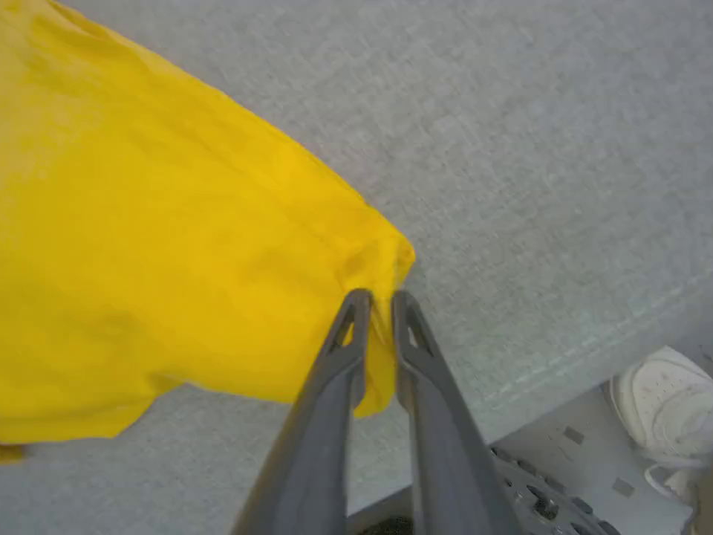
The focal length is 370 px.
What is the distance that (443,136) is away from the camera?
12.6 cm

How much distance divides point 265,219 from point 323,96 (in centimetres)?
4.7

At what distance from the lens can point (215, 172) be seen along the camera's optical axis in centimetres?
13.0

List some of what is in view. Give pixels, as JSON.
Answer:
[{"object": "white shoe", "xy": [677, 409]}]

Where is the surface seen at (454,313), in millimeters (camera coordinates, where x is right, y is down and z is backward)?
(36, 17, -132)

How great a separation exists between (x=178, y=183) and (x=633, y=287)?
16.3cm

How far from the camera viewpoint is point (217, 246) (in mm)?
128

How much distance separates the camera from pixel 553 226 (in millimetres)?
126

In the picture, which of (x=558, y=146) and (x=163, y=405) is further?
(x=163, y=405)

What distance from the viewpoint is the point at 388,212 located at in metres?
0.13

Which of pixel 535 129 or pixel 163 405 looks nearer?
pixel 535 129

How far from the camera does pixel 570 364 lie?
0.13 m

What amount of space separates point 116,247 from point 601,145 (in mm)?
170

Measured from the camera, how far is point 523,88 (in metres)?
0.12

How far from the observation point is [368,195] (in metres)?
0.13

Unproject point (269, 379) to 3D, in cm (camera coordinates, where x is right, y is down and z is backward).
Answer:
(-2.8, 3.7, -12.2)

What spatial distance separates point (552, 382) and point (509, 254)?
0.05m
